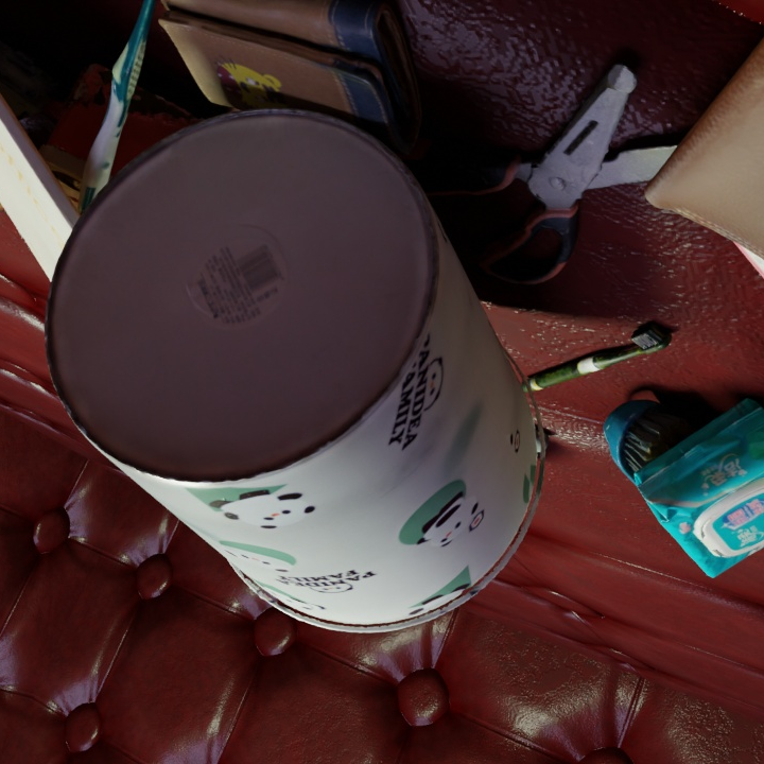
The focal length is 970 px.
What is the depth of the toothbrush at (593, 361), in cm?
65.6
